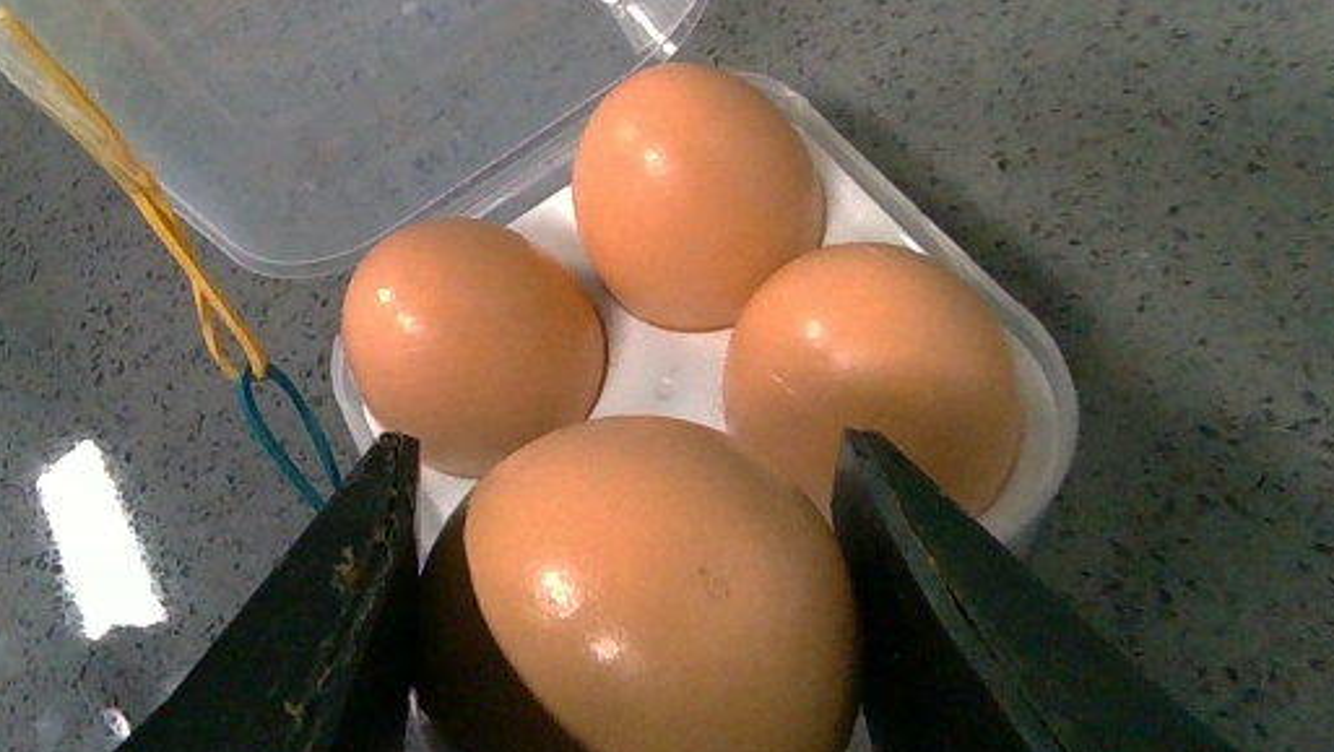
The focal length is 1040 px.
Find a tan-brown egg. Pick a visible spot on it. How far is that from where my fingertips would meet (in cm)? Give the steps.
Where the fingertips would meet: pixel (603, 471), depth ~ 10.0 cm
Tan-brown egg: pixel (869, 339), depth ~ 13.5 cm
Ahead = object depth - fingertip depth = 13.5 - 10.0 = 3.5 cm
Right of the fingertips ~ 3.8 cm
Down from the fingertips ~ -0.9 cm
Distance = sqrt(ahead**2 + right**2 + down**2) = sqrt(3.5**2 + 3.8**2 + (-0.9)**2) = 5.2 cm
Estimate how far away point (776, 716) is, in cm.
7.8
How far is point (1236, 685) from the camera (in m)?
0.15
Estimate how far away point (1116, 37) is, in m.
0.21
